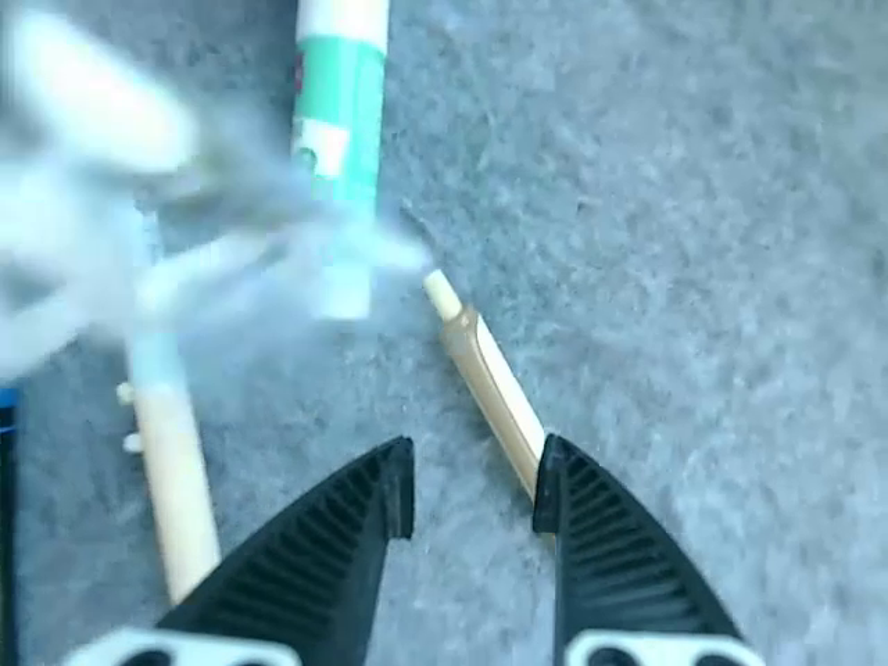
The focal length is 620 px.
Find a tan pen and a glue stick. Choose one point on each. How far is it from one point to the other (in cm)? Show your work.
Tan pen: pixel (466, 339), depth ≈ 15.1 cm
Glue stick: pixel (340, 33), depth ≈ 13.6 cm
Difference across the image ≈ 7.2 cm
Depth difference = 15.1 - 13.6 = 1.5 cm
Distance = √(difference across the image² + depth difference²) = √(7.2² + 1.5²) = 7.4 cm
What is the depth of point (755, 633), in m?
0.168
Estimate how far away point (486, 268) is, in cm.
15.8
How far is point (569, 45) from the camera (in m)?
0.156
